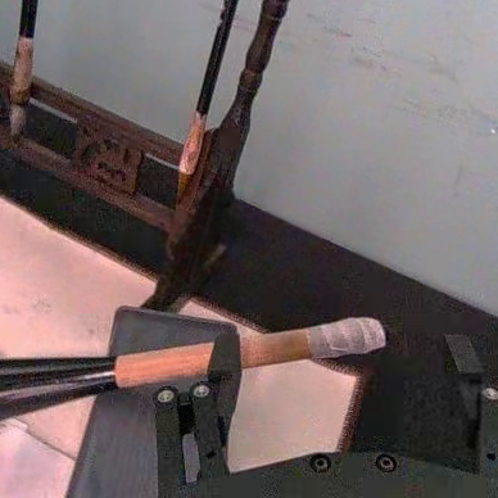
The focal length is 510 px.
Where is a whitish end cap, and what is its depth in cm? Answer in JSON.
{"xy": [352, 336], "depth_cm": 21.9}
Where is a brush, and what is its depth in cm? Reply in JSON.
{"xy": [23, 60], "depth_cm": 30.0}
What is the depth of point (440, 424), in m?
0.328
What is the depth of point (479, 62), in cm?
39.5
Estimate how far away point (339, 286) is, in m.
0.422
